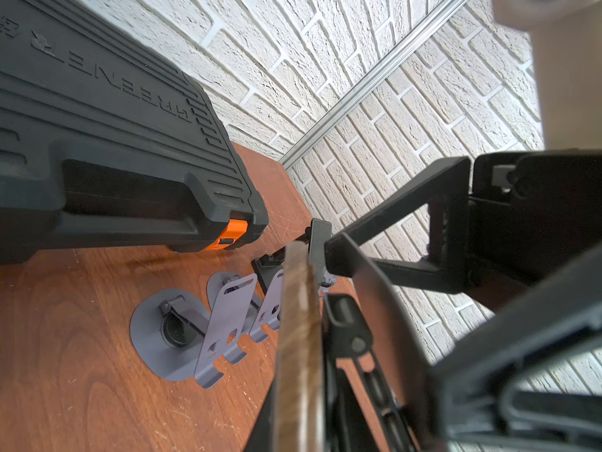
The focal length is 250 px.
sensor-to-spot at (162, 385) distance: 21.8 centimeters
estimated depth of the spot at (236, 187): 33.7 centimeters
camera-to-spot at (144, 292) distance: 25.0 centimeters
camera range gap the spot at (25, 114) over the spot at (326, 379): 10.6 centimeters
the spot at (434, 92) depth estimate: 65.6 centimeters
